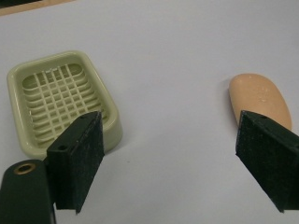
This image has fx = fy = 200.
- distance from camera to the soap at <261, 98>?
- I'd say 21.3 centimetres.
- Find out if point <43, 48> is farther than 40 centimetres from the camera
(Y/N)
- N
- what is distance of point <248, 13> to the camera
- Maybe 37.3 centimetres.
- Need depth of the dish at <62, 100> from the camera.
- Approximately 21.0 centimetres.
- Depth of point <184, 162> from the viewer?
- It's 19.2 centimetres away.
